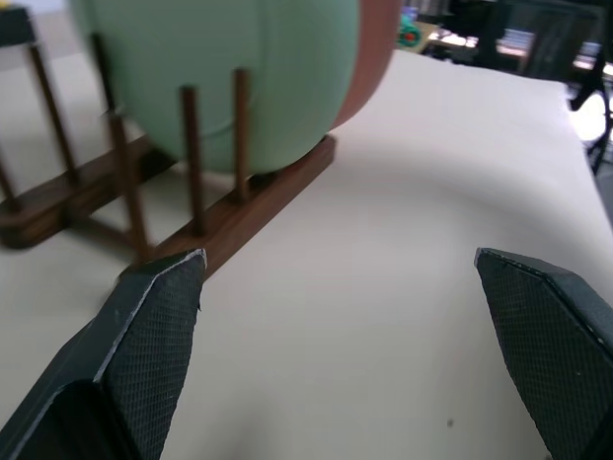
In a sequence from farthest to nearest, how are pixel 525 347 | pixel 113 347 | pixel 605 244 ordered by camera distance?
pixel 605 244
pixel 525 347
pixel 113 347

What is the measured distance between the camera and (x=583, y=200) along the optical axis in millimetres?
338

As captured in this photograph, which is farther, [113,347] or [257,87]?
[257,87]

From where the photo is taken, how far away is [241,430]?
147 mm

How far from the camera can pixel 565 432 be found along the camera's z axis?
6.7cm

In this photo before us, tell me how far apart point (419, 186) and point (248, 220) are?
0.507ft

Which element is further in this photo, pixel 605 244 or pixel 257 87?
pixel 605 244

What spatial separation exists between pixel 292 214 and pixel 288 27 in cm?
12.6

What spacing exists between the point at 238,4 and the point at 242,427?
0.187m

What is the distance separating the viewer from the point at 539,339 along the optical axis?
7.5cm

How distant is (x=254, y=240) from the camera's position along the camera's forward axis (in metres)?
0.251

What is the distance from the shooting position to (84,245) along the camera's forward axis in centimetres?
23.1

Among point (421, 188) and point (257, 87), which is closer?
point (257, 87)

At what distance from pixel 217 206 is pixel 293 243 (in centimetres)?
5.4

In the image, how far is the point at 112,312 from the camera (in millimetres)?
66

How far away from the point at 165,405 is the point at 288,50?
172 millimetres

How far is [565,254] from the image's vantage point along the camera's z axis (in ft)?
0.897

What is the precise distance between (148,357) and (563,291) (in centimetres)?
7.5

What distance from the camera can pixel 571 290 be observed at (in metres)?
0.071

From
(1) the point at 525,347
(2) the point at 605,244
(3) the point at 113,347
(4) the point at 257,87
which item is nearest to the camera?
(3) the point at 113,347

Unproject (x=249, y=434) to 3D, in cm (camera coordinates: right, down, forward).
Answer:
(-2.2, 7.7, 14.6)

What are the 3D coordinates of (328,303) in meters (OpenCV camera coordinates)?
(0.012, 0.040, 0.214)

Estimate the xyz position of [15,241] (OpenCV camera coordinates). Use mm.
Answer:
(-169, 7, 223)
